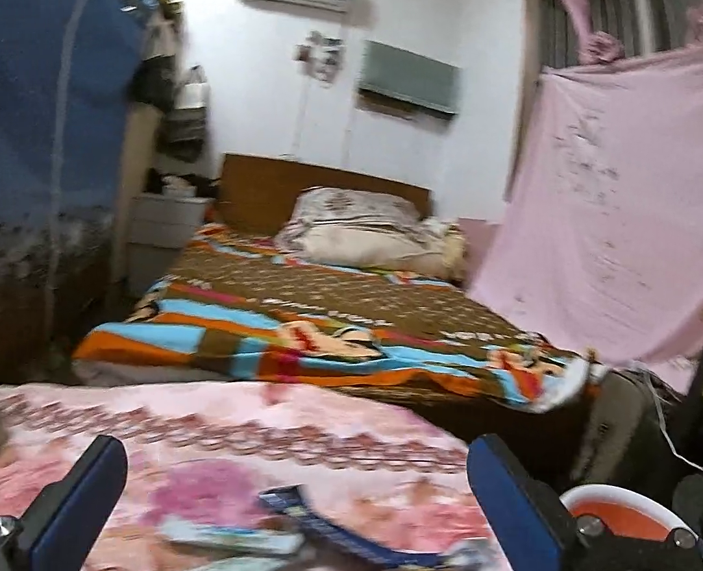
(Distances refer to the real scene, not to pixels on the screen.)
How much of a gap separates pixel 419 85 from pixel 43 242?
249.6 cm

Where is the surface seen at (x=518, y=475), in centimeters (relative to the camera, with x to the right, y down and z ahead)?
(4.2, 4.4, 8.3)

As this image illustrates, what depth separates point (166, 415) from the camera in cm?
29.3

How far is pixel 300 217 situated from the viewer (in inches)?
88.47

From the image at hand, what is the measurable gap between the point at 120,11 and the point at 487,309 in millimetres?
2014

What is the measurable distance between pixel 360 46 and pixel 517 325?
2.134 meters

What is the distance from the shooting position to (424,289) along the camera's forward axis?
186.5cm

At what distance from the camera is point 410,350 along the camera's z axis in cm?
99.4

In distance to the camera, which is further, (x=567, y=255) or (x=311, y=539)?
(x=567, y=255)

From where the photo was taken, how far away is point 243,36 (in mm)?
2298

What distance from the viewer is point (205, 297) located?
96.8 centimetres

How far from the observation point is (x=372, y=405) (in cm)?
37.0

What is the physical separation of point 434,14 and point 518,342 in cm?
262.2

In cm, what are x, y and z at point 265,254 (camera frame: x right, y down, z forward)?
(-43.5, -16.2, 201.4)

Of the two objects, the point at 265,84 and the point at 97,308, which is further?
the point at 265,84

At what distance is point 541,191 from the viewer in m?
1.677

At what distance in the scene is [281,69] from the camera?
241.4 centimetres

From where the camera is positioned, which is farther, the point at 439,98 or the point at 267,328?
the point at 439,98

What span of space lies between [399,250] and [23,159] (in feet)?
5.982

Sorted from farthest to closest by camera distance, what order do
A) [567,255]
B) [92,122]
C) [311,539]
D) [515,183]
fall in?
[515,183] → [567,255] → [92,122] → [311,539]

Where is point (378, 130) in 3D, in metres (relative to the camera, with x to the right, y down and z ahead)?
(0.215, -1.087, 2.651)

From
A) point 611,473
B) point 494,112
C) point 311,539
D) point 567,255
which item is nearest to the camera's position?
point 311,539

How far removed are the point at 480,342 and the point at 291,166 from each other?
70.83 inches
